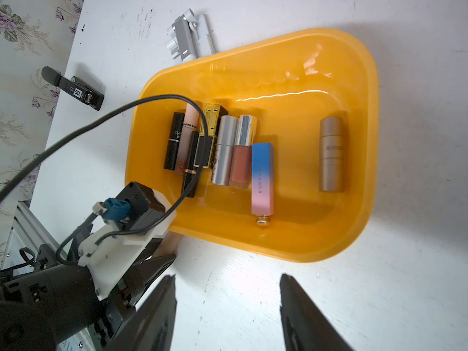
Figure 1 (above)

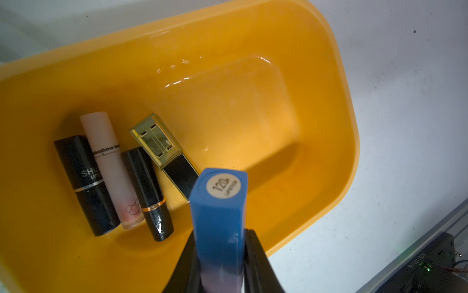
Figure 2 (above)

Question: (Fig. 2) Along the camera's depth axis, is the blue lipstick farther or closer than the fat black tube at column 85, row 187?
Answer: Closer

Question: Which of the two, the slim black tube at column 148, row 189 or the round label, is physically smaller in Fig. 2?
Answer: The round label

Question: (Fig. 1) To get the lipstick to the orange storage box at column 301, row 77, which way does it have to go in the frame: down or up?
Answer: Up

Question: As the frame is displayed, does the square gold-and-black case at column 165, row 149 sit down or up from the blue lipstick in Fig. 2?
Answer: Up

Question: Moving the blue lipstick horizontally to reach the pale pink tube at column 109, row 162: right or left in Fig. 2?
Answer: Left

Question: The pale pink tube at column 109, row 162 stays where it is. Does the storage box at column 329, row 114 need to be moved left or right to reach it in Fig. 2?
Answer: Left

